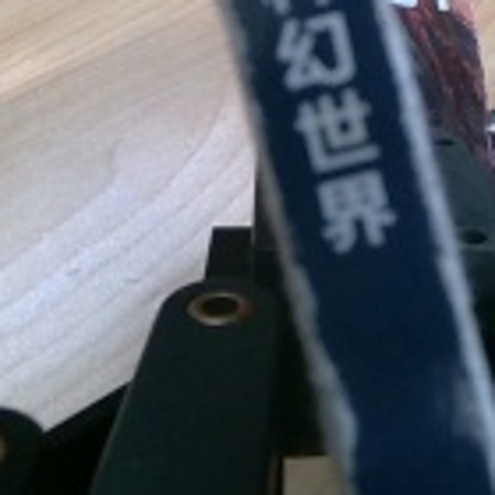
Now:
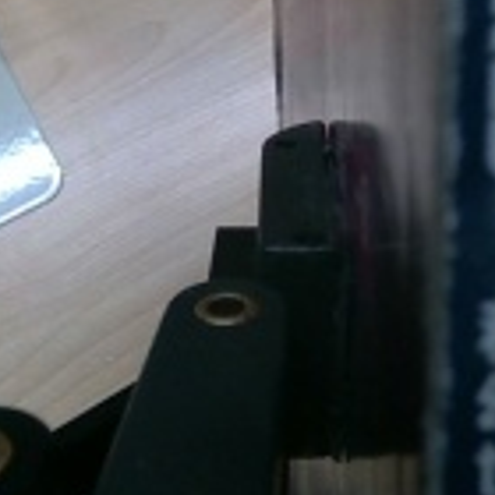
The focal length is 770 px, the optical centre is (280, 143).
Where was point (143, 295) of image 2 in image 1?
out of view
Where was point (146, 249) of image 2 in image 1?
out of view
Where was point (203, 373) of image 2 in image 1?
on the gripper
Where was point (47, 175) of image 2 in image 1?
out of view
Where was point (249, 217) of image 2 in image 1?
out of view
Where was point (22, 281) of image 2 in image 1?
out of view
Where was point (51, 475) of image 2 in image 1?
on the gripper
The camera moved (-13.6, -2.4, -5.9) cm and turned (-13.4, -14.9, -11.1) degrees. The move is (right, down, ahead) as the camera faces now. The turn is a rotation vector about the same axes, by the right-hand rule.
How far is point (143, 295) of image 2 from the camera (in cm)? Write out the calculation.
Same point in image 1: out of view, so can't triangulate
Depth by eye ≈ 28.0 cm
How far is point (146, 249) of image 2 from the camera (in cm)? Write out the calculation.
Same point in image 1: out of view, so can't triangulate
Depth by eye ≈ 28.6 cm
